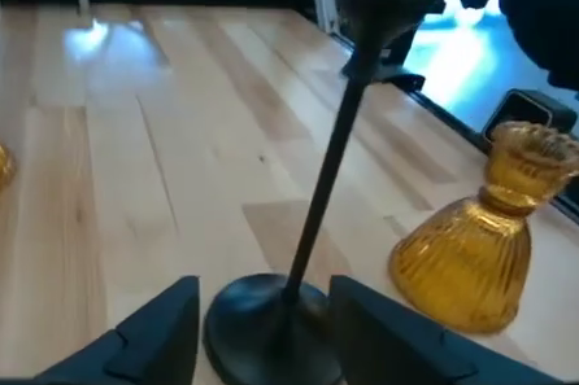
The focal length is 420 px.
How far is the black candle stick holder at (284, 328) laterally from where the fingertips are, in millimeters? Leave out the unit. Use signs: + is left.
-14

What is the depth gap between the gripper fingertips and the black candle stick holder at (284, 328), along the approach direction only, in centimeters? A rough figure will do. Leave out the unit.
6

